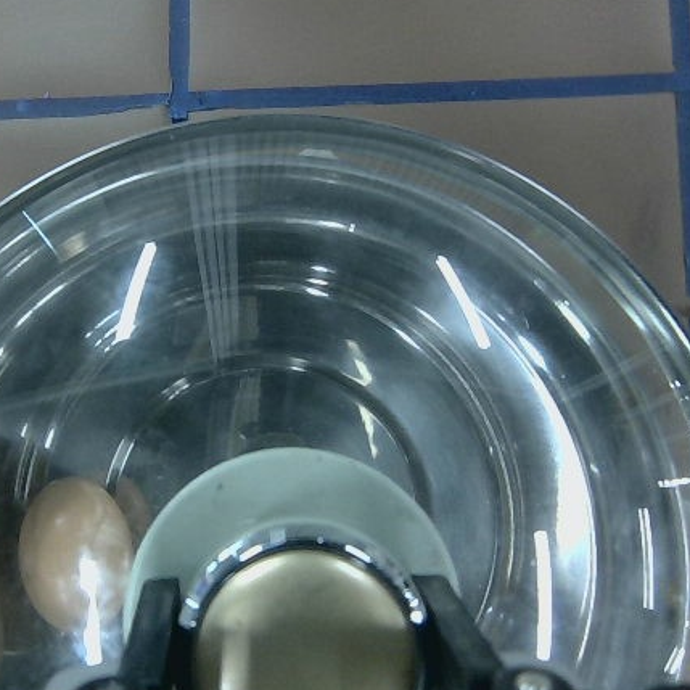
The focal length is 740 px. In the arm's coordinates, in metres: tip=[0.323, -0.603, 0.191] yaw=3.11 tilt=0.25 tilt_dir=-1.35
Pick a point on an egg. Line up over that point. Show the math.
Egg: pixel (76, 554)
Going straight down, the gripper lands at: (294, 623)
Gap right in the picture ≈ -0.064 m
Gap up in the picture ≈ 0.007 m
Picture right, in the arm's axes = (cos(yaw), sin(yaw)) = (cos(3.11), sin(3.11)) = (-1.000, 0.032)
Picture up, in the arm's axes = (-sin(yaw), cos(yaw)) = (-0.032, -1.000)
Move = gap right × picture right + gap up × picture up = -0.064 × (-1.000, 0.032) + 0.007 × (-0.032, -1.000) = (0.064, -0.009) m
New position = tip + move = (0.323, -0.603) + (0.064, -0.009) = (0.387, -0.612) m
Length of the move = √(0.064² + (-0.009)²) = 0.065 m
Already lined up (within 0.02 m)? 0.065 ≥ 0.02, so no
